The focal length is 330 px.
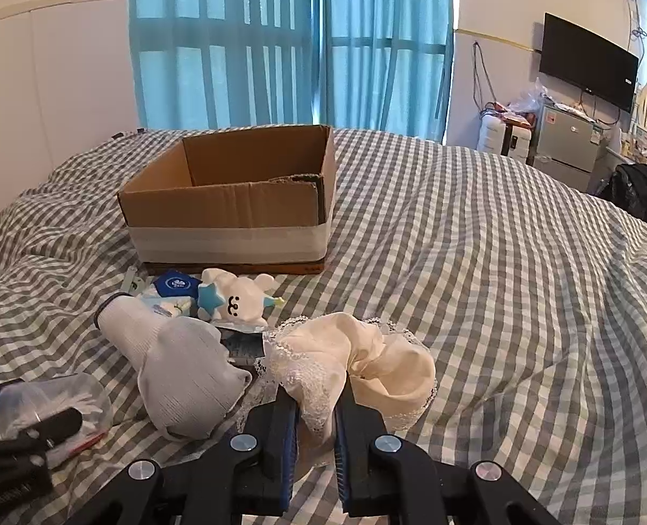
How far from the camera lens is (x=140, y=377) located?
0.19 metres

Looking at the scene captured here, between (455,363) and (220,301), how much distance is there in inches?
8.00

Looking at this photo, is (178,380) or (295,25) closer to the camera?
(178,380)

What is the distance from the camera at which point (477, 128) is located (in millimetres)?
1914

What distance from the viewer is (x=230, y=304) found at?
0.28 metres

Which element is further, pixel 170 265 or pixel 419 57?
pixel 419 57

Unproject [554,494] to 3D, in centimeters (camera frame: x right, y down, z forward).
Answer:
(14.4, 13.6, 12.6)

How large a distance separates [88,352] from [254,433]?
0.858 ft

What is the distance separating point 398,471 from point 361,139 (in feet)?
2.10

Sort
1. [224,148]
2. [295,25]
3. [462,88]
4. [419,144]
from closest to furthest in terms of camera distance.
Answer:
[224,148] → [419,144] → [295,25] → [462,88]

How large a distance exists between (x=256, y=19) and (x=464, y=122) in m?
1.43

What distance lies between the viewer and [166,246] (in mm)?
325

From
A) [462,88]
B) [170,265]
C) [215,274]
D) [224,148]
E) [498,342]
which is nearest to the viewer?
[498,342]

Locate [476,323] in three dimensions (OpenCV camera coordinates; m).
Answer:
(0.132, 0.050, 0.260)

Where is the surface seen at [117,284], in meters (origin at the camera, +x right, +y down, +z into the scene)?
(-0.240, 0.021, 0.333)

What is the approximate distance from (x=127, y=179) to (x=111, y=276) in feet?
1.10

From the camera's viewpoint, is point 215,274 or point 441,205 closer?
point 215,274

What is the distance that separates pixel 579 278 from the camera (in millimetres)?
316

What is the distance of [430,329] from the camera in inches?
10.52

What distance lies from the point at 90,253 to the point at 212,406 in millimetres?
313

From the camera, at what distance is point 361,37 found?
75.04 inches

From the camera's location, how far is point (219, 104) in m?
1.25

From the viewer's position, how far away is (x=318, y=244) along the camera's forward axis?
325 mm
